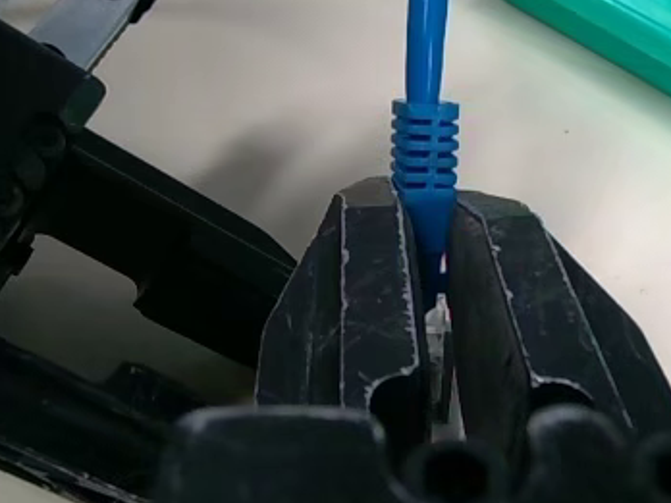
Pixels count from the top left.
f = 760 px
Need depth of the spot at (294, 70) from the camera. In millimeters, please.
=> It's 198 millimetres away.
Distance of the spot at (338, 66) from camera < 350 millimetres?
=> Yep
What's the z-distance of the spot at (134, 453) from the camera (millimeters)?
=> Somewhere near 124 millimetres.
